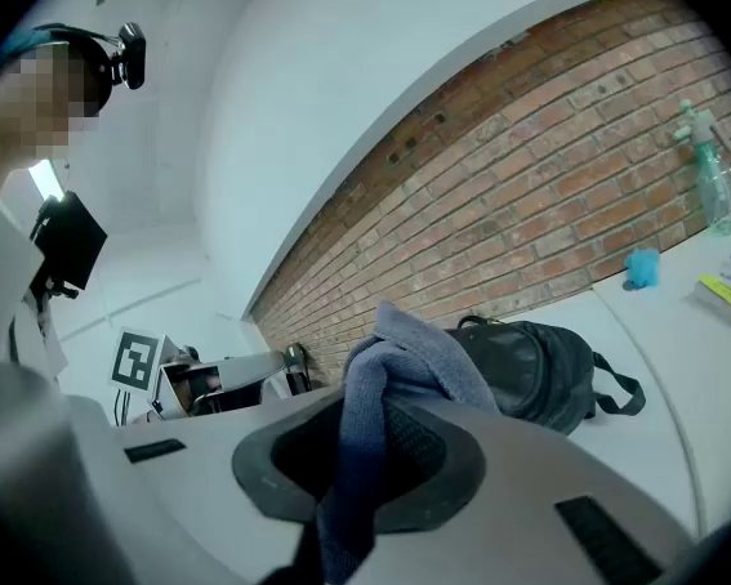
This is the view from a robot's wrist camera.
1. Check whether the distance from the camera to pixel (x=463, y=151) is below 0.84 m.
yes
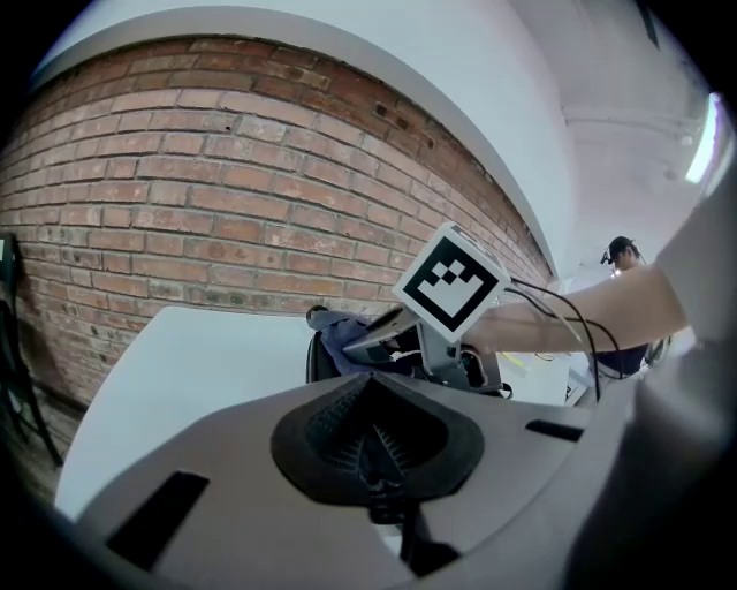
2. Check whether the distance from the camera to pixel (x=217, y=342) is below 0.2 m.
no
